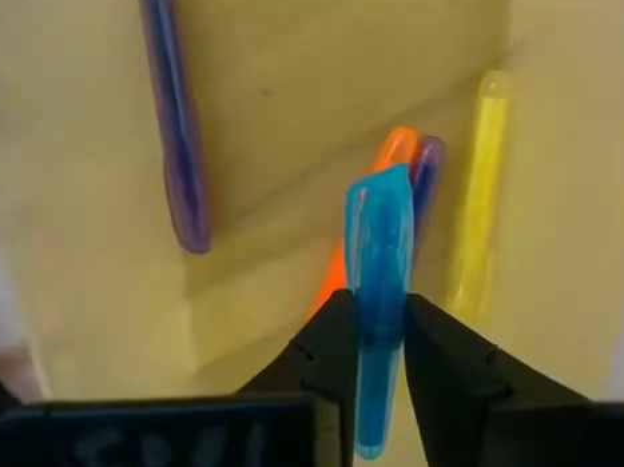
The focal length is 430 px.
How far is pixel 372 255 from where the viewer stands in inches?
3.83

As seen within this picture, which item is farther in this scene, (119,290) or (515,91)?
(119,290)

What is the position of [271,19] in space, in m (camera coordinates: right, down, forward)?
(-0.012, -0.065, 0.132)

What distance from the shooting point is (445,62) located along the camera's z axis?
132 millimetres

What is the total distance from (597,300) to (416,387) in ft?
0.364

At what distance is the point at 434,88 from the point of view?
0.135m

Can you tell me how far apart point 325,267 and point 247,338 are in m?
0.043

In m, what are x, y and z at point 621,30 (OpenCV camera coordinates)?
(0.095, -0.063, 0.125)

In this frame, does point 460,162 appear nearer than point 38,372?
Yes

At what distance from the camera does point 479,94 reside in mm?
134

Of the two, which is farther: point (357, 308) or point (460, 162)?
point (460, 162)

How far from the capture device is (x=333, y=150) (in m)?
0.144

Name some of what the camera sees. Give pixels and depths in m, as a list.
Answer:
- yellow bin (275,139): 0.144 m
- barrel (377,306): 0.096 m
- blue marker (380,246): 0.097 m

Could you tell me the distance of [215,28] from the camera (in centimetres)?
13.4

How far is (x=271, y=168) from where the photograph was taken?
148 mm

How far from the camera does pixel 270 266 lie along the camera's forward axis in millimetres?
161

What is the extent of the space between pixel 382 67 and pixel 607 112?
0.075 meters

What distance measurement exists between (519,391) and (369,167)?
9.8 centimetres
